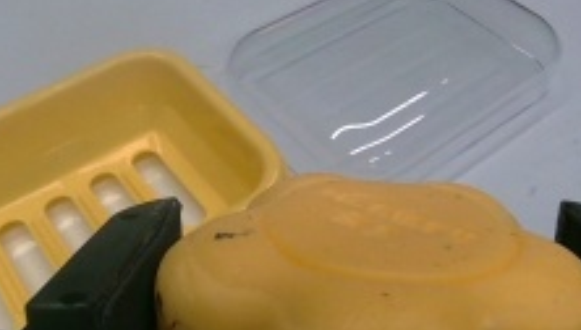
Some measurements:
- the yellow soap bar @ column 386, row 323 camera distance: 0.061m
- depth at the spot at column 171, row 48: 0.275m
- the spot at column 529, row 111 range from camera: 0.245m
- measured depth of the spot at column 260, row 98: 0.252m
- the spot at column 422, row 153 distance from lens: 0.230m
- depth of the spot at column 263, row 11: 0.294m
